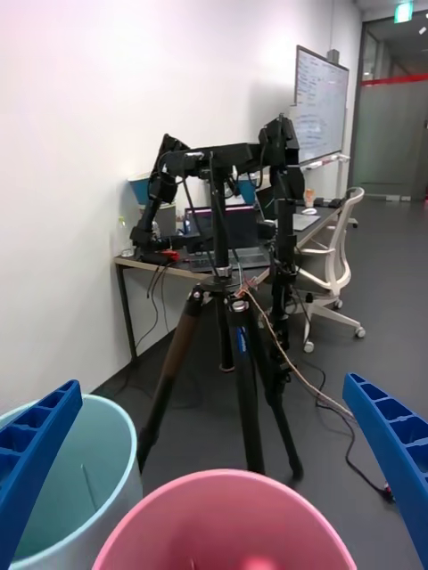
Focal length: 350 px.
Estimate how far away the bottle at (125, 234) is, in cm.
187.4
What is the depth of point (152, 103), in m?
1.834
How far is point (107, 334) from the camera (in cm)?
187.7
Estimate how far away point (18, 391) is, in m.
1.487
